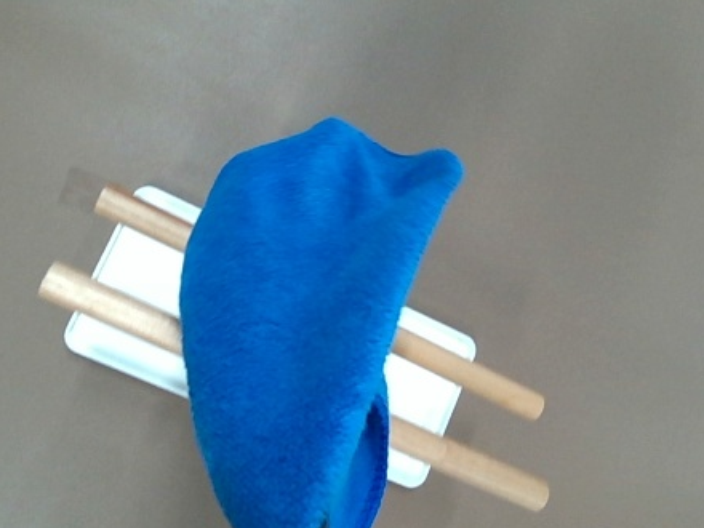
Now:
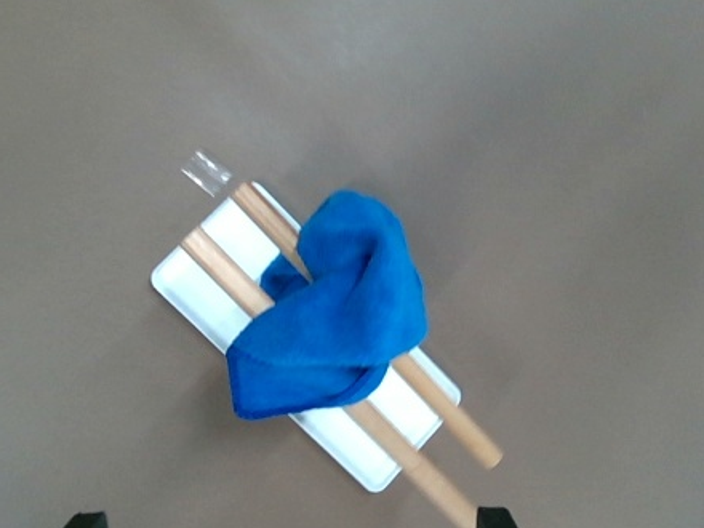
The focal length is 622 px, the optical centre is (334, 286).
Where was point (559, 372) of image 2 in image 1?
[575, 278]
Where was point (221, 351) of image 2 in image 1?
[179, 394]
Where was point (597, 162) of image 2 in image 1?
[535, 28]
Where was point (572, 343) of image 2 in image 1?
[578, 241]
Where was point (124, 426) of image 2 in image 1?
[96, 522]
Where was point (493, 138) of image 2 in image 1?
[408, 40]
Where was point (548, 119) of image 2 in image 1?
out of view
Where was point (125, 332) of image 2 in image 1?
[58, 413]
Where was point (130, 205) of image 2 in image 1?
[9, 264]
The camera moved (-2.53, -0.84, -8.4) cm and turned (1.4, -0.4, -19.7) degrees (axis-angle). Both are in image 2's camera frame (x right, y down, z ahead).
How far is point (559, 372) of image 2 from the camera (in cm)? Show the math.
Match in image 1: (575, 278)
Lens distortion: small
With the camera's turn undone = (575, 278) rotated by (-1.4, 0.4, 19.7) degrees = (566, 376)
Shift in x = 566 − 559 = 7 px, too small to triangulate
Depth ≈ 52.8 cm
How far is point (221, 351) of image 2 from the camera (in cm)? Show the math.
Match in image 1: (179, 394)
Lens distortion: small
With the camera's turn undone = (179, 394) rotated by (-1.4, 0.4, 19.7) degrees = (153, 351)
Shift in x = 153 − 221 = -68 px
Pixels from centre = 153 − 334 = -181 px
Depth = (focal length × move right − pixels from centre × move ahead) / shift = (622 × (-2.53) − (-181) × (-8.4)) / (-68) = (-1573.66 − 1520.4) / (-68) = -3094.06 / (-68) = 45.5 cm
